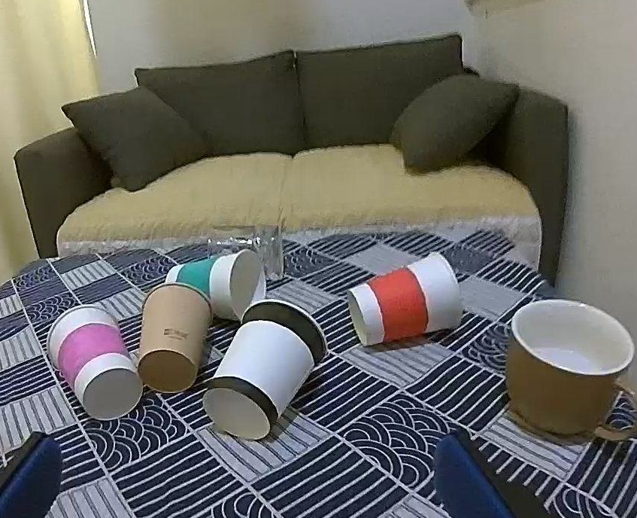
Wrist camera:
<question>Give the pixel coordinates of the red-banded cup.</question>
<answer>x=404, y=298</answer>
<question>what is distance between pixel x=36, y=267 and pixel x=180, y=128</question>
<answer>Best guess: 74.6 centimetres.</answer>
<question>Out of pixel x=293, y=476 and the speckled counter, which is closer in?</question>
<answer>This photo doesn't show any speckled counter.</answer>
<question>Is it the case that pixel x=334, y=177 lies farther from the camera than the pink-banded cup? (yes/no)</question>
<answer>Yes</answer>
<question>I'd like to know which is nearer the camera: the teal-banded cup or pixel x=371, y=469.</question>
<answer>Pixel x=371, y=469 is the nearer one.</answer>
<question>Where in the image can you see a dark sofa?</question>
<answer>x=295, y=142</answer>
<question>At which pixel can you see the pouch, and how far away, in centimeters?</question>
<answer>This photo doesn't show any pouch.</answer>
